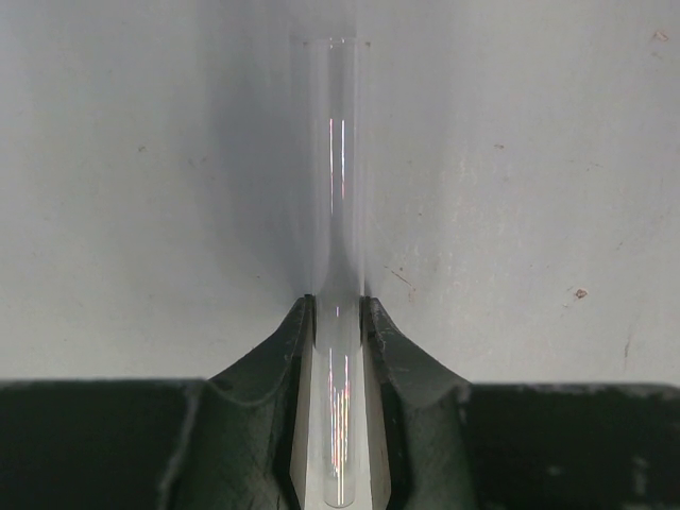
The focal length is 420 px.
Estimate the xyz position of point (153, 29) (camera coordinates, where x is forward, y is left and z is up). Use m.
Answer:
(0.114, 0.053, 0.063)

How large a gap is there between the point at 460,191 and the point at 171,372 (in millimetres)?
126

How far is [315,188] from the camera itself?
134 mm

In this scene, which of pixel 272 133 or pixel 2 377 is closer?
pixel 272 133

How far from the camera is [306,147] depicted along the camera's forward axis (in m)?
0.129

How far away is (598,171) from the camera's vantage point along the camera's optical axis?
138 mm

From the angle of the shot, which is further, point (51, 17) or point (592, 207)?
point (592, 207)

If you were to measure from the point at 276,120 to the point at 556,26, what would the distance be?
86mm

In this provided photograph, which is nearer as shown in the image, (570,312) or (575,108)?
(575,108)

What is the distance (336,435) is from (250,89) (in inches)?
5.47

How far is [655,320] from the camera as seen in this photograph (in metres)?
0.163

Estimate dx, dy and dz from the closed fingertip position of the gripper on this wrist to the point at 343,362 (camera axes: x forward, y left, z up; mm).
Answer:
(12, -2, -23)

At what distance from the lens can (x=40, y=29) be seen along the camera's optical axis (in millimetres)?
112

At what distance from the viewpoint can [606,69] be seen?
0.125m

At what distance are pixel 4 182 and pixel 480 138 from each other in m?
0.149

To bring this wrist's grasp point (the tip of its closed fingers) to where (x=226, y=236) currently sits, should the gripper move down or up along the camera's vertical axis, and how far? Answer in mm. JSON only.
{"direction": "up", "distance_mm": 25}

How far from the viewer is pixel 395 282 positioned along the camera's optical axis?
149 mm

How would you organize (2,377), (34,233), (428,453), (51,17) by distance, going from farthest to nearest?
(2,377) → (34,233) → (51,17) → (428,453)

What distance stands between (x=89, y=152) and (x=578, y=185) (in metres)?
0.157

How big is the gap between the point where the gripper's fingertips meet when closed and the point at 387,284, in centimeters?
1.9

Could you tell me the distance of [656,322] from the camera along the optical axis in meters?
0.163

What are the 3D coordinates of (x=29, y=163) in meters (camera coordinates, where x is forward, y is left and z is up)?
(0.125, 0.096, 0.029)

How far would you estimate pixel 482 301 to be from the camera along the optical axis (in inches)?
6.09

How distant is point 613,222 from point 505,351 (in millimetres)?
62

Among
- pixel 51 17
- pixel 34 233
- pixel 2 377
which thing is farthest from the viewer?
pixel 2 377

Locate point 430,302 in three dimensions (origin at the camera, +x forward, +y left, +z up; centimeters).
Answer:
(15.4, -3.2, -1.6)

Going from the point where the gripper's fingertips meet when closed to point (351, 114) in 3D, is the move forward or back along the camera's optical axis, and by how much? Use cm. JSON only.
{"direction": "back", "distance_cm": 2.3}
